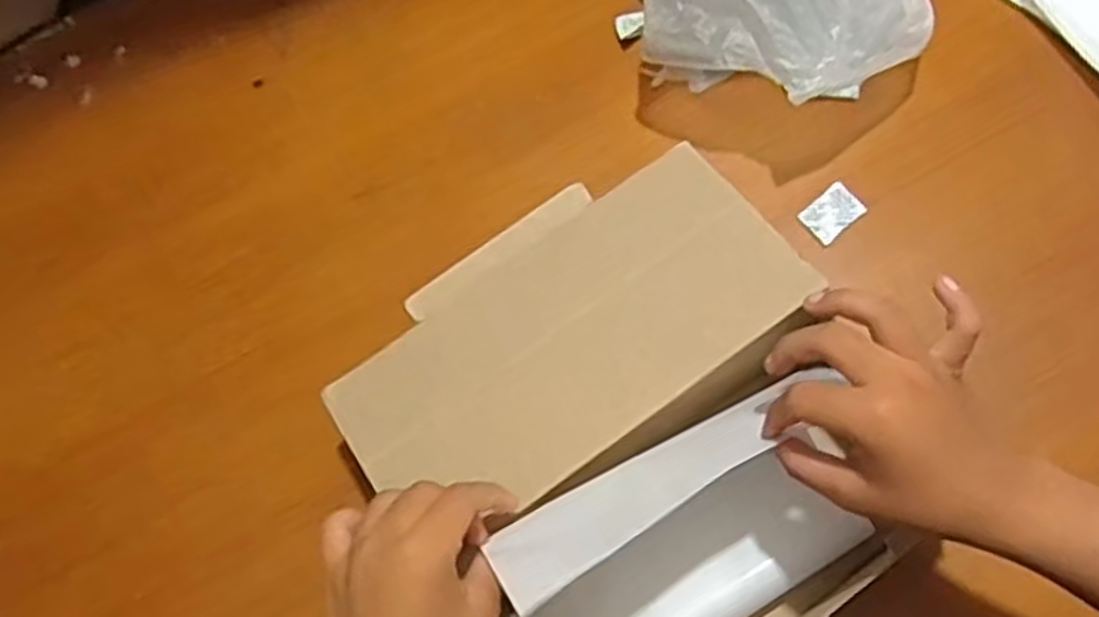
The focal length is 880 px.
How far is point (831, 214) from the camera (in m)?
0.609
